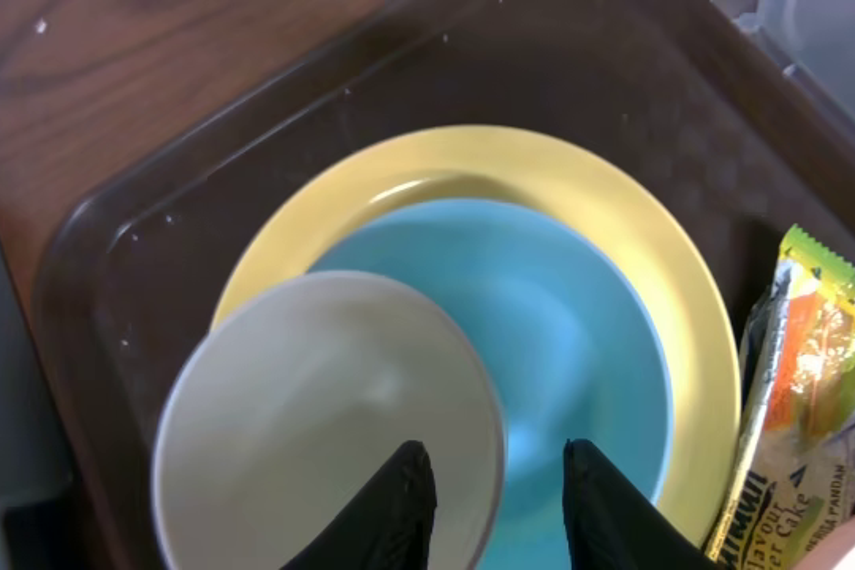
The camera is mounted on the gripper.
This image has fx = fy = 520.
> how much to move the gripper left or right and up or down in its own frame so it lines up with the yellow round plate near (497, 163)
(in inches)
right by 0.1 in / up by 1.1 in
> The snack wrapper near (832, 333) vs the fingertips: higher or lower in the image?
higher
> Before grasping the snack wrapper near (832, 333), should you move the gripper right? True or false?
true
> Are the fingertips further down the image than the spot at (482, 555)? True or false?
false
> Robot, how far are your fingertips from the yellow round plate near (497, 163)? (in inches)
5.1 in
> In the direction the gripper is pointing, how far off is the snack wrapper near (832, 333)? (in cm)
7.5 cm
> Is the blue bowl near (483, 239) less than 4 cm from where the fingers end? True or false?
false
